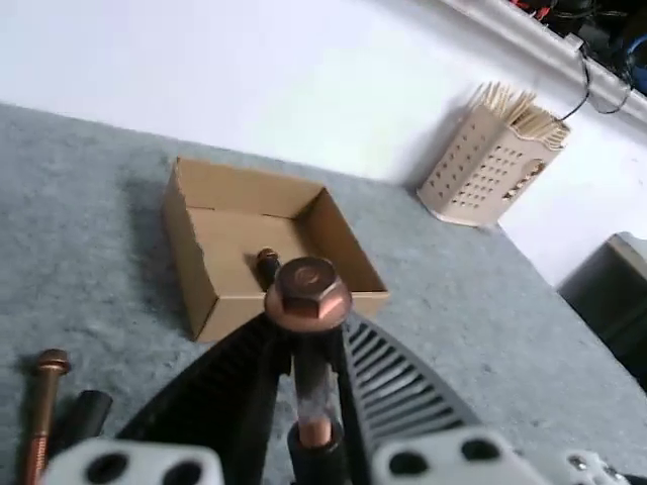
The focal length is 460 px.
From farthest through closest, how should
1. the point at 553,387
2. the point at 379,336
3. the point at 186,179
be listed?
the point at 553,387
the point at 186,179
the point at 379,336

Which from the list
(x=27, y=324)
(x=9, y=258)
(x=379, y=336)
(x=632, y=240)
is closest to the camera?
(x=379, y=336)

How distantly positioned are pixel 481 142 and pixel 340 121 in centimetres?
18.7

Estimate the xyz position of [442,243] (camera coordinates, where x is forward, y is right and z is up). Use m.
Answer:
(0.590, 0.155, -0.002)

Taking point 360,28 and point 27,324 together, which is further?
point 360,28

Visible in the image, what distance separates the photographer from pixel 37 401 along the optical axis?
0.233 meters

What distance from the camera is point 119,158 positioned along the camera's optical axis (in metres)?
0.418

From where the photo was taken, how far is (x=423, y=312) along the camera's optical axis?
458mm

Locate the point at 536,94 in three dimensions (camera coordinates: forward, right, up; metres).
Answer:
(0.642, 0.300, 0.207)

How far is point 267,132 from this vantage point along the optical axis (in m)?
0.525

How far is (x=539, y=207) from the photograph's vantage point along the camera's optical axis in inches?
32.50

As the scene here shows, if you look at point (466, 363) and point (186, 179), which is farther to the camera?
point (466, 363)

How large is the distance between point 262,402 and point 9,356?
0.723ft

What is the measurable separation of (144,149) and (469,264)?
405 mm

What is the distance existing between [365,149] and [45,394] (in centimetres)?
46.1

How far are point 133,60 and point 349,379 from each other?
0.414 m

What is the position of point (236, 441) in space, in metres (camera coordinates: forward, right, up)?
(0.083, -0.016, -0.036)

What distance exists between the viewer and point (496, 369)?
44.3 cm

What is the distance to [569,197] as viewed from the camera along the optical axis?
32.99 inches

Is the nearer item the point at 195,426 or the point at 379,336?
the point at 195,426

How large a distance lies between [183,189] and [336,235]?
5.71 inches

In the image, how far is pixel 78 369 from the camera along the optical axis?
0.853 feet

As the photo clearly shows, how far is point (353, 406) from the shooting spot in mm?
90
